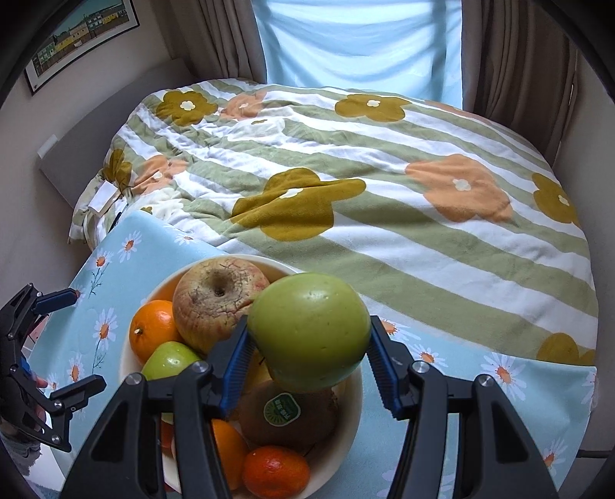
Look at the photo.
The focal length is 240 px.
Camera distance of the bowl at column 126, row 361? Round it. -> About 15 cm.
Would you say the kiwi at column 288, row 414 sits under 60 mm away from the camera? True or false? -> False.
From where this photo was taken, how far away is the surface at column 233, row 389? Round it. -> About 8 cm.
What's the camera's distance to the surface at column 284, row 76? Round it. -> About 111 cm.
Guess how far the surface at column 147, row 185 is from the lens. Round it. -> About 69 cm.
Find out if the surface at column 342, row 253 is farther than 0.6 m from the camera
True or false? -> False.
